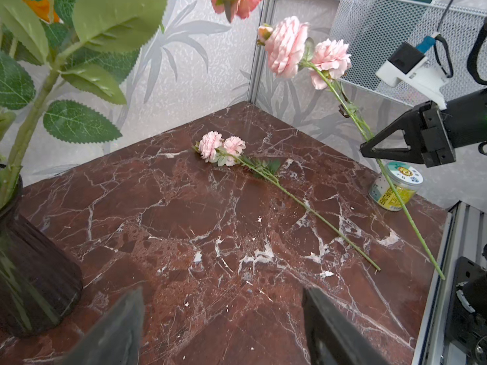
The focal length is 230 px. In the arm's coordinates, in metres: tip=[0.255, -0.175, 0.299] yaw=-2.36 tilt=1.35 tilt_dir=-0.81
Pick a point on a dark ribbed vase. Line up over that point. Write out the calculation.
Dark ribbed vase: pixel (5, 268)
Going straight down, the gripper lands: below the image
Offset right in the image ≈ -0.218 m
Offset up in the image ≈ 0.083 m
Image right, in the arm's axes = (cos(yaw), sin(yaw)) = (cos(-2.36), sin(-2.36)) = (-0.710, -0.704)
Image up, in the arm's axes = (-sin(yaw), cos(yaw)) = (0.704, -0.710)
Move = offset right × image right + offset up × image up = -0.218 × (-0.710, -0.704) + 0.083 × (0.704, -0.710) = (0.213, 0.095) m
Goal = tip + move = (0.255, -0.175) + (0.213, 0.095) = (0.468, -0.080) m
Length of the move = √(0.213² + 0.095²) = 0.233 m
Lined up already (within 0.02 m)? 0.233 ≥ 0.02, so no
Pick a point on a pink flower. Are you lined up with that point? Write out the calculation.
Pink flower: pixel (286, 47)
Going straight down, the gripper lands: below the image
Offset right in the image ≈ 0.084 m
Offset up in the image ≈ 0.306 m
Image right, in the arm's axes = (cos(yaw), sin(yaw)) = (cos(-2.36), sin(-2.36)) = (-0.710, -0.704)
Image up, in the arm's axes = (-sin(yaw), cos(yaw)) = (0.704, -0.710)
Move = offset right × image right + offset up × image up = 0.084 × (-0.710, -0.704) + 0.306 × (0.704, -0.710) = (0.156, -0.276) m
Goal = tip + move = (0.255, -0.175) + (0.156, -0.276) = (0.411, -0.451) m
Length of the move = √(0.156² + (-0.276)²) = 0.317 m
Lined up (within 0.02 m)? 0.317 ≥ 0.02, so no
